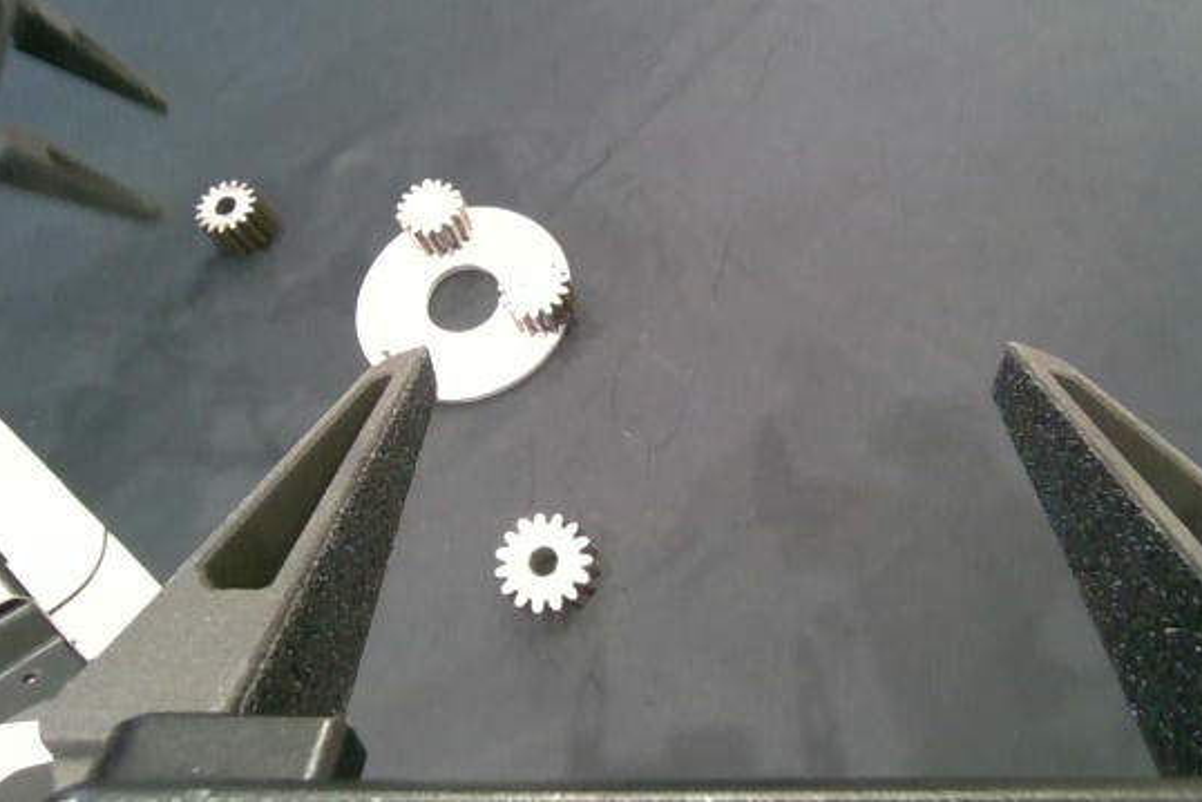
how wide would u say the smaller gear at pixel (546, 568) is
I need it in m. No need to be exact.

0.05 metres.

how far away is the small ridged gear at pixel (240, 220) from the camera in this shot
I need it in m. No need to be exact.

0.47 metres.

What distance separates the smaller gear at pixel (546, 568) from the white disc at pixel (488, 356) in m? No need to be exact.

0.13 metres.

